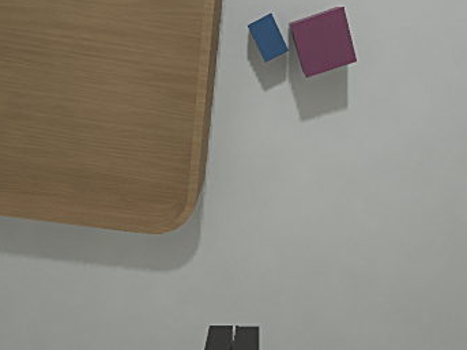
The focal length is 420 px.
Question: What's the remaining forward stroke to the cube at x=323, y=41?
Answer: Still 24.8 centimeters.

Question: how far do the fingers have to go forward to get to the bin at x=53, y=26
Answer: 28.4 centimeters from the fingertips.

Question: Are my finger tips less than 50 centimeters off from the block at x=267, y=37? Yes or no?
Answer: Yes.

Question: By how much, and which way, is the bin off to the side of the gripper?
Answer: I'd say 17.3 centimeters to the left.

